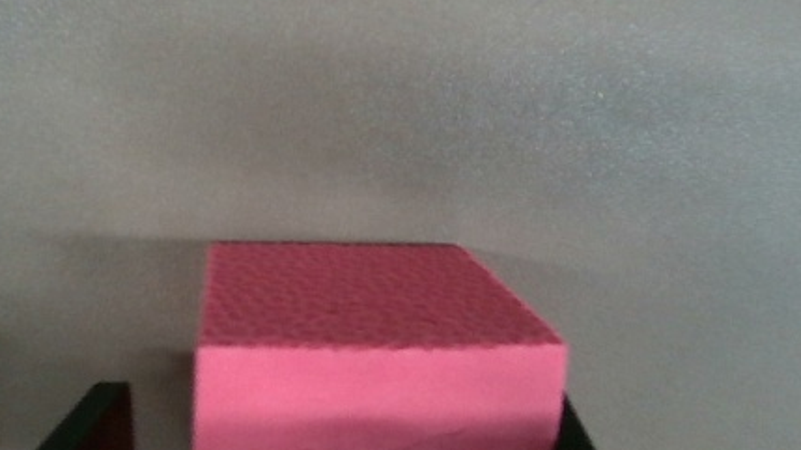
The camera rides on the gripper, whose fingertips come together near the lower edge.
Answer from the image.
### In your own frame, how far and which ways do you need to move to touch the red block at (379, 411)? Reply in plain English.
About 11 millimetres to the right, 26 millimetres up and 48 millimetres back.

